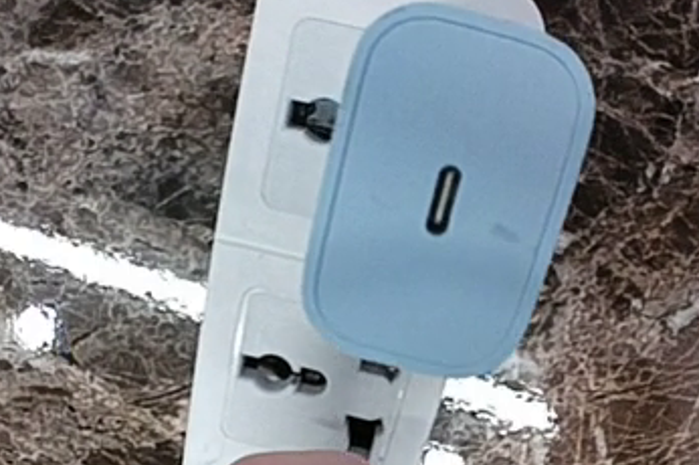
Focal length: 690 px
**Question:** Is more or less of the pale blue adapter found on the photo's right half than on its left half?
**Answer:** More.

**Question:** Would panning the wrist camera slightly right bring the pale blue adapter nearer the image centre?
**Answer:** Yes.

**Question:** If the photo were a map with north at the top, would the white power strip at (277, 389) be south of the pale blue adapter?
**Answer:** Yes.

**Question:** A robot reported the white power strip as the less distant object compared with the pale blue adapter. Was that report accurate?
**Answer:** No.

